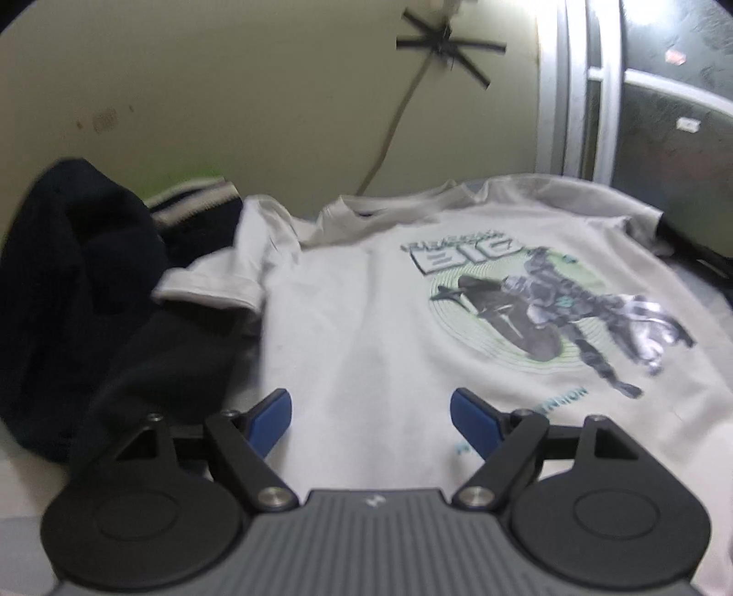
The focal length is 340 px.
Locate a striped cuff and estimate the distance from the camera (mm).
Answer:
(197, 202), 312 mm

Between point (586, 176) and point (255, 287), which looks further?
point (586, 176)

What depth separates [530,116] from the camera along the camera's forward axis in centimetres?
55.4

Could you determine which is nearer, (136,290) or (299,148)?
(136,290)

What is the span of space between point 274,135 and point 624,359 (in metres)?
0.449

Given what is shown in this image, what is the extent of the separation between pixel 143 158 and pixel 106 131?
6.6 cm

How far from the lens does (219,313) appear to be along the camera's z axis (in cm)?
20.5

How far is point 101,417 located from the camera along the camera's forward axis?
14.8cm

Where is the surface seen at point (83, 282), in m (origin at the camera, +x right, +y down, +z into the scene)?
(-0.198, -0.024, 0.175)

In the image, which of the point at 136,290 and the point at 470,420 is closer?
the point at 470,420

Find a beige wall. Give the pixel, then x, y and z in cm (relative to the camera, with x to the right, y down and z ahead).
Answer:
(229,92), at (-17.3, -27.3, 32.9)

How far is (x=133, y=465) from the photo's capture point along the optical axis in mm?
60

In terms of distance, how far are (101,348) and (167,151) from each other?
28.3 cm

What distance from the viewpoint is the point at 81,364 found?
6.25 inches

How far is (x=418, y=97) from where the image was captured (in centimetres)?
44.8

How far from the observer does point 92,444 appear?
0.137 m

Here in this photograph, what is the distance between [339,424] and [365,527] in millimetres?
115

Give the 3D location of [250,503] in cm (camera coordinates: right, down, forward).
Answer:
(-2.4, 3.7, 5.8)

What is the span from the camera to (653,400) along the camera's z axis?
16.3cm

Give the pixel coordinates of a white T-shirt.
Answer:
(390,330)
